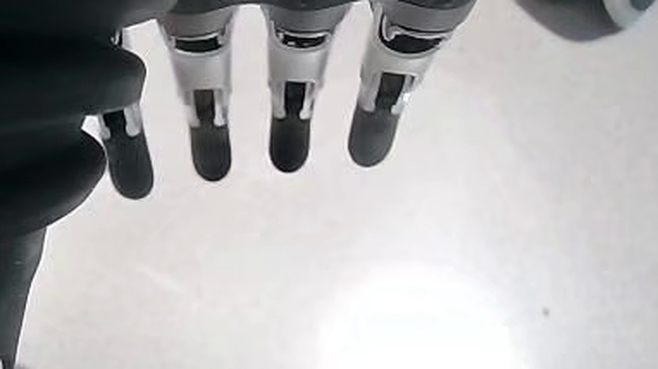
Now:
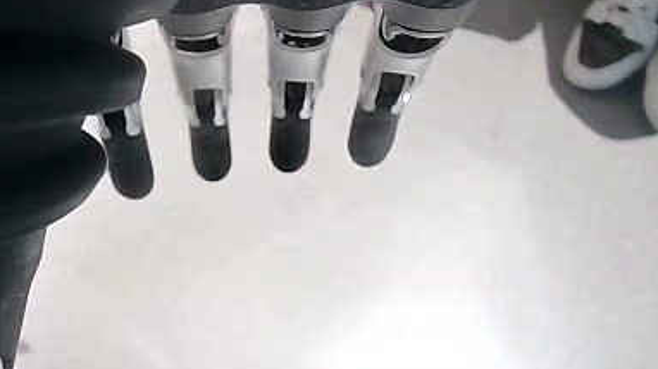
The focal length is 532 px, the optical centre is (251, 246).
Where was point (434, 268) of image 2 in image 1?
[416, 186]
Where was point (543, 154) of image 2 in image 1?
[510, 63]
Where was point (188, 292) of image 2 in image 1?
[175, 239]
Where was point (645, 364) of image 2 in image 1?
[631, 254]
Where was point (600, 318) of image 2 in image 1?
[583, 215]
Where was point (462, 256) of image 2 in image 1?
[442, 171]
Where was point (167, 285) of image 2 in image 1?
[153, 235]
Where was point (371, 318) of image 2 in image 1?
[359, 242]
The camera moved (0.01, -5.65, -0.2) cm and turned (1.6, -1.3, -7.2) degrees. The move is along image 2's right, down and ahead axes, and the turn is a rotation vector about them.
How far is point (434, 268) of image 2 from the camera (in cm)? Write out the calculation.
Same point in image 1: (416, 186)
Lens distortion: small
With the camera's turn undone = (416, 186) rotated by (-1.6, 1.3, 7.2) degrees = (434, 223)
Shift in y = 223 - 268 = -45 px
Pixels from centre = 223 - 246 = -23 px
Depth = (focal length * move down - pixels from centre * move ahead) / shift = (532 * (-5.65) - (-23) * (-0.2)) / (-45) = (-3005.8 - 4.6) / (-45) = -3010.4 / (-45) = 66.9 cm
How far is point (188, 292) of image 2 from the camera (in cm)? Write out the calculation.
Same point in image 1: (175, 239)
Lens distortion: small
With the camera's turn undone = (175, 239) rotated by (-1.6, 1.3, 7.2) degrees = (188, 245)
Shift in y = 245 - 292 = -47 px
Pixels from centre = 245 - 246 = -1 px
Depth = (focal length * move down - pixels from centre * move ahead) / shift = (532 * (-5.65) - (-1) * (-0.2)) / (-47) = (-3005.8 - 0.2) / (-47) = -3006 / (-47) = 64.0 cm
